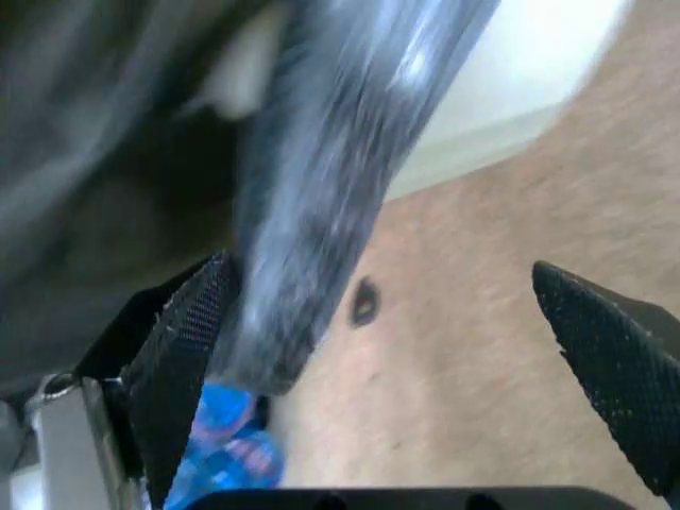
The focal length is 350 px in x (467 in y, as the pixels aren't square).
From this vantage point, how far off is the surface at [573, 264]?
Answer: 13.9 inches
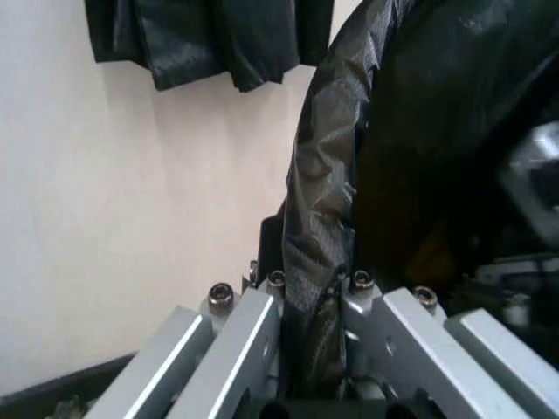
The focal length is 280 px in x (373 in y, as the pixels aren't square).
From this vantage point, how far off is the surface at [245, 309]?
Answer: 3.2 inches
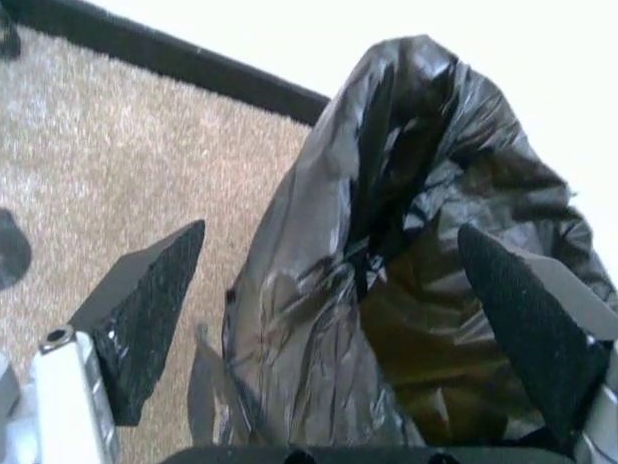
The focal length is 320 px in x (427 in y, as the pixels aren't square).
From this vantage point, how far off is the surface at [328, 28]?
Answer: 16.8 inches
